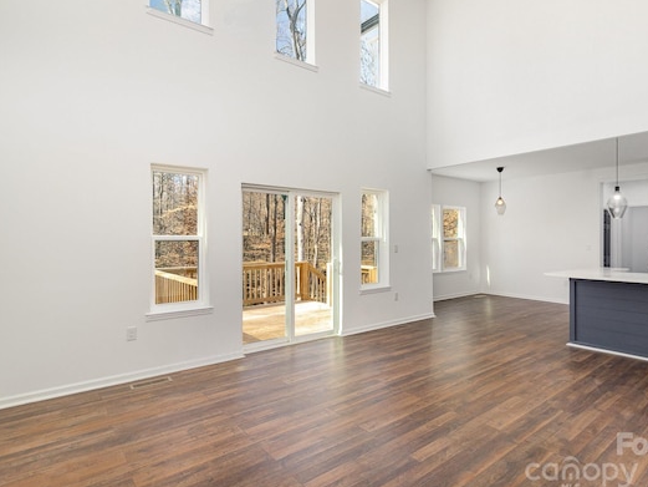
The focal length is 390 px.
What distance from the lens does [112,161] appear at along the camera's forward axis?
3713mm

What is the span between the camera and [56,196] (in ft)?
11.4

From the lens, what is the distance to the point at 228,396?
3.39m

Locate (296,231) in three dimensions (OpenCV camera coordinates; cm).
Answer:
(-34, -16, 507)

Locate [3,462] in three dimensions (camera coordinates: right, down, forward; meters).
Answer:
(-1.92, 1.32, 2.49)

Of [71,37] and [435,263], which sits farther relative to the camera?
[435,263]

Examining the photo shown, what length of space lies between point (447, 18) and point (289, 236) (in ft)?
14.5

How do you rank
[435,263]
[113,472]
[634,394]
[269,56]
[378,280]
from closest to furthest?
[113,472] < [634,394] < [269,56] < [378,280] < [435,263]

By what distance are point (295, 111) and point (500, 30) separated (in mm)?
3264

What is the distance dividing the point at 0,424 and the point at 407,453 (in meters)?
2.92

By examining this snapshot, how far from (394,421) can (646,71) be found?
15.0ft

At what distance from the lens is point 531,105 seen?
16.7 feet

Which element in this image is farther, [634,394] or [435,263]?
[435,263]

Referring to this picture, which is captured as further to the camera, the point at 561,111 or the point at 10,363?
the point at 561,111

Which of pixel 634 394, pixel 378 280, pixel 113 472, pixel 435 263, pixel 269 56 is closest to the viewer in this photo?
pixel 113 472

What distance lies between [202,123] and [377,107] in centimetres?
269

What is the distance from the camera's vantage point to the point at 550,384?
3.45 meters

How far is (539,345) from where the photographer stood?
467 centimetres

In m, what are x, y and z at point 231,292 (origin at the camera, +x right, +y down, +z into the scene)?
(-1.01, 0.54, 4.40)

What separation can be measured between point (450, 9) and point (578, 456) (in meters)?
6.30

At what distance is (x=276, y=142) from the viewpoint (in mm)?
4699

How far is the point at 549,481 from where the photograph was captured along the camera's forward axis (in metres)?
2.08

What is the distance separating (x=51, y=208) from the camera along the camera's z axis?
3.46 meters
